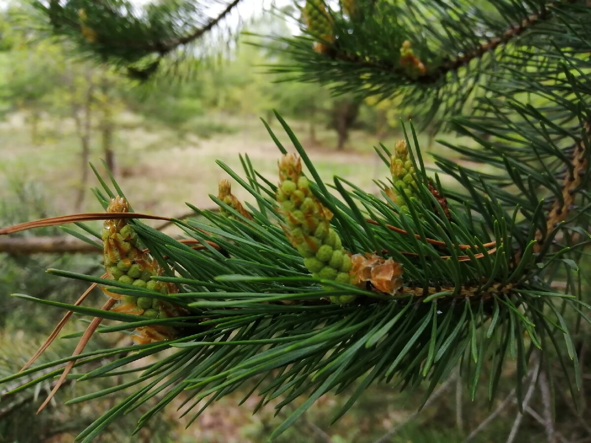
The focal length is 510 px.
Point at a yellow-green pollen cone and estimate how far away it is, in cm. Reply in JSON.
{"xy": [311, 227], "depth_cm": 11.5}
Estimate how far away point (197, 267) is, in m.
0.147
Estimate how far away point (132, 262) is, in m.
0.136
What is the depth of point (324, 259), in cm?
12.2
